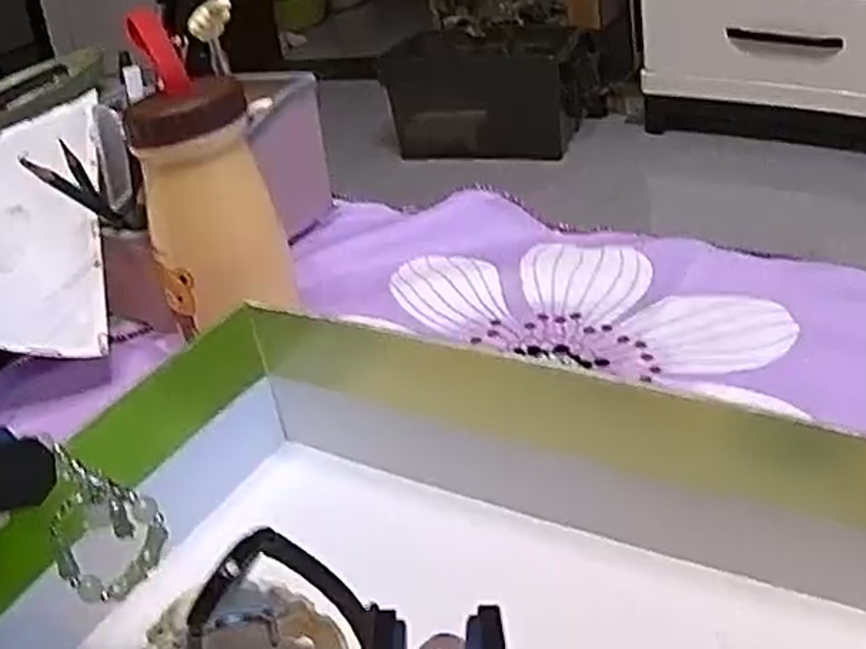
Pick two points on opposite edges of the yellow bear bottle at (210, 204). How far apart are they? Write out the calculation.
Real size: about 6.2 cm
Edge pixels: (148, 223), (268, 188)
Size in the image = sqrt((268 - 148)^2 + (223 - 188)^2) = 125 px
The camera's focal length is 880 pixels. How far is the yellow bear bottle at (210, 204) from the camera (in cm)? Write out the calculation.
Depth = focal length * real size / size in the image = 880 * 6.2 / 125 = 43.6 cm
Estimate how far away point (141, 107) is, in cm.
38.9
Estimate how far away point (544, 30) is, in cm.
177.0
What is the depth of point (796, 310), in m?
0.422
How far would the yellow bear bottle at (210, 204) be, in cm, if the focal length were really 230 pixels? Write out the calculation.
Depth = focal length * real size / size in the image = 230 * 6.2 / 125 = 11.4 cm
